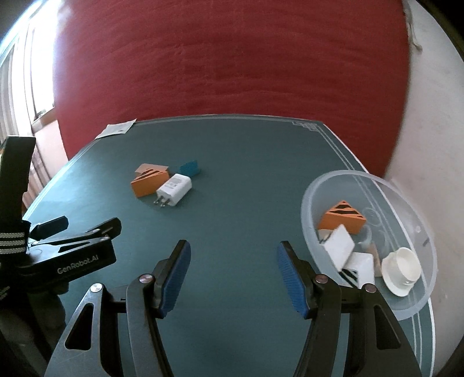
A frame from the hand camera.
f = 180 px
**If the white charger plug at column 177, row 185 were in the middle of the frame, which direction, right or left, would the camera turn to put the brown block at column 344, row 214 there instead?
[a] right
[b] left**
a

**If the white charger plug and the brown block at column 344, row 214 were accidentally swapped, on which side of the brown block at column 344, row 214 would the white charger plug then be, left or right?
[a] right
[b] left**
a

